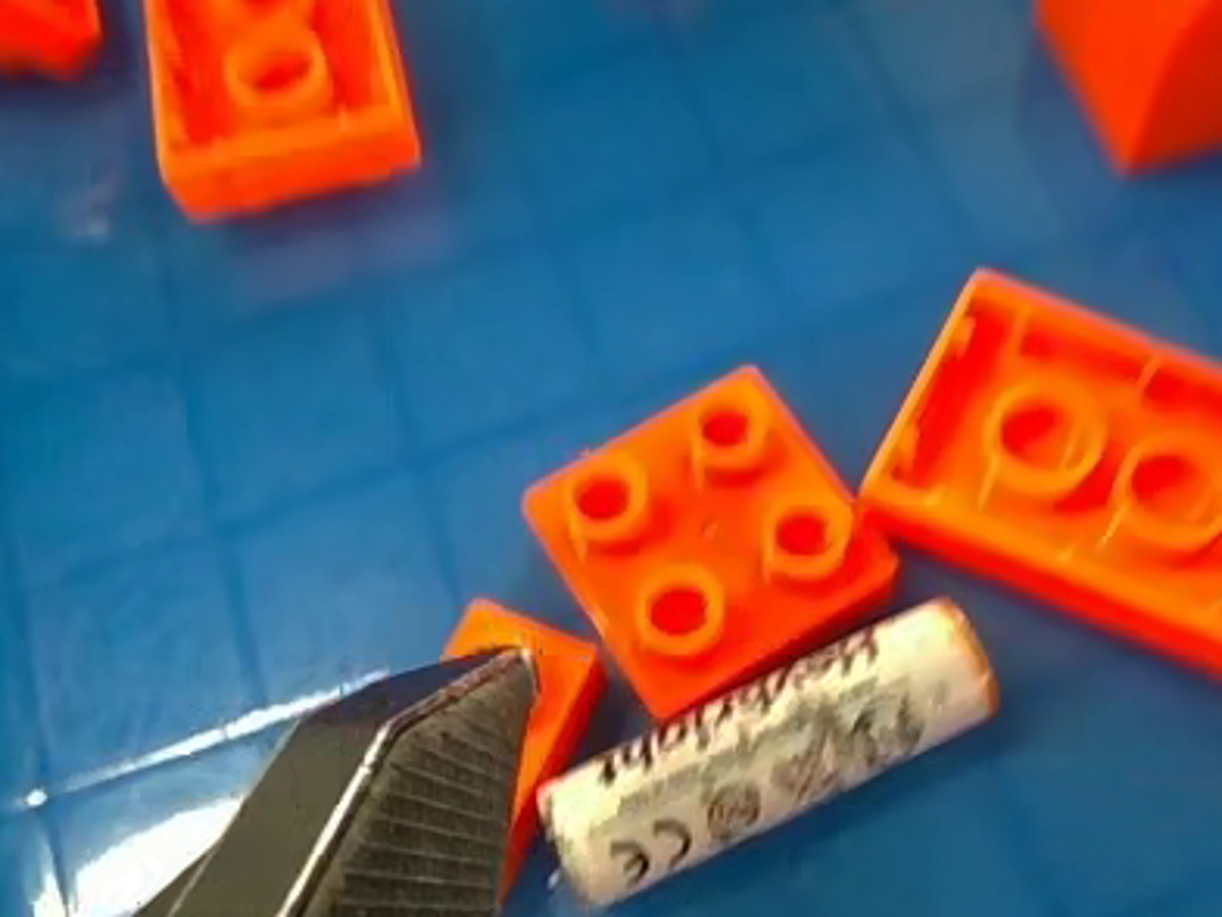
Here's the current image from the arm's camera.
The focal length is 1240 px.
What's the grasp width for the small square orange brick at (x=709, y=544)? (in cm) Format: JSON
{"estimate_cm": 3.2}
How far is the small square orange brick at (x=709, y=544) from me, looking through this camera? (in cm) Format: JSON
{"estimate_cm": 13.7}
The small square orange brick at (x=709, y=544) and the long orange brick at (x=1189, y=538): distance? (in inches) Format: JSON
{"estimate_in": 2.1}
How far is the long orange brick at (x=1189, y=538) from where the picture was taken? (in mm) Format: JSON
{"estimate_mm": 133}
